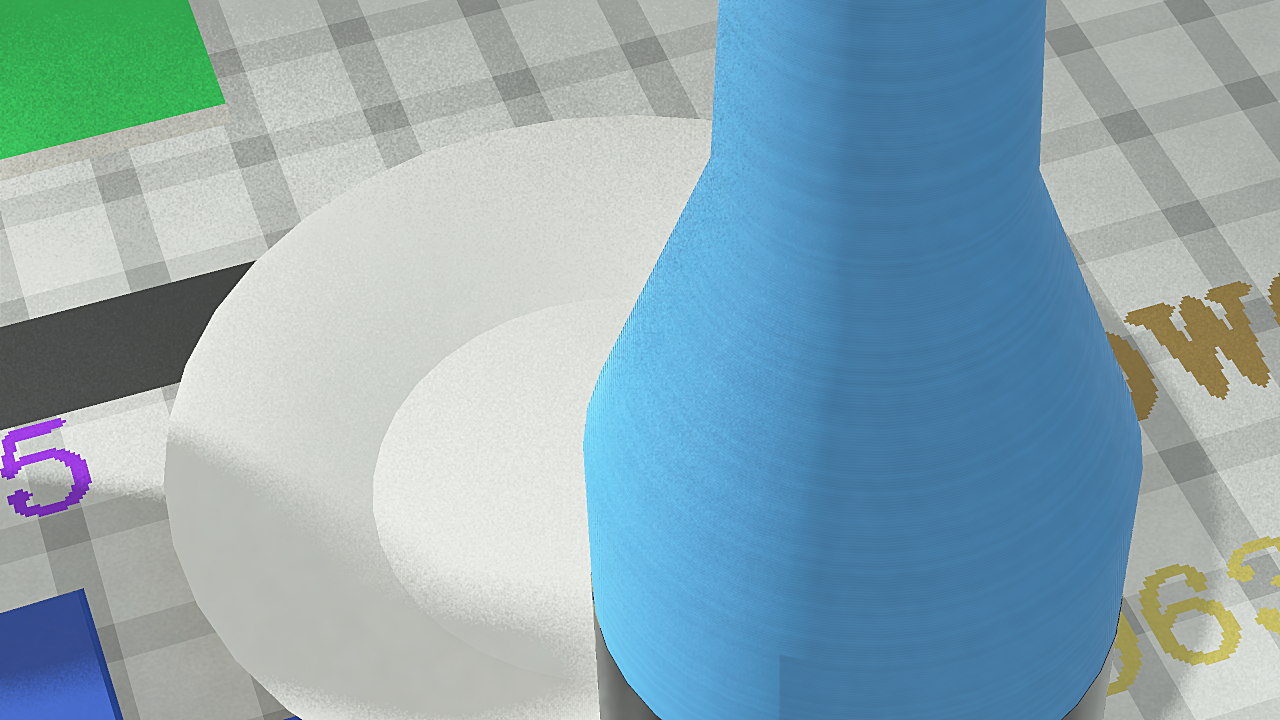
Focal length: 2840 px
Given point column 703, row 12 and point column 560, row 550, return the one farther from the camera. point column 703, row 12
how far away is point column 233, row 293 from the camera in this shot
(in cm) 48.9 centimetres
is the camera less than 40 centimetres away from point column 734, row 84
Yes or no? yes
How far does the camera sit from point column 438, row 600, in cm? 46.0 centimetres
From the camera's viewpoint, is point column 458, row 636 closer in than point column 427, row 71? Yes or no? yes
